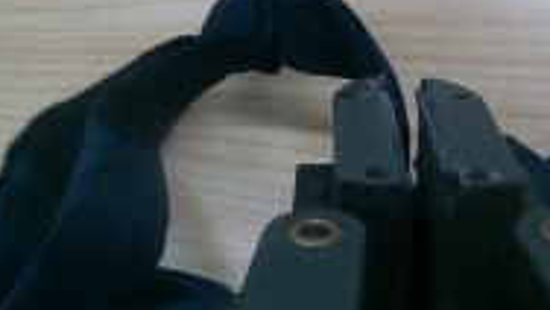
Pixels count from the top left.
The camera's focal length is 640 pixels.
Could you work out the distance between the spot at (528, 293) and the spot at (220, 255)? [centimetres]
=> 5.9cm.
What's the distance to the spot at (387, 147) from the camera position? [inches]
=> 3.3in.
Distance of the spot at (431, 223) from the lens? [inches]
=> 3.2in.
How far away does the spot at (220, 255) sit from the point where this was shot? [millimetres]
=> 113mm.
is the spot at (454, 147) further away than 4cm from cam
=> Yes.
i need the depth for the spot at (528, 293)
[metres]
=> 0.066m.
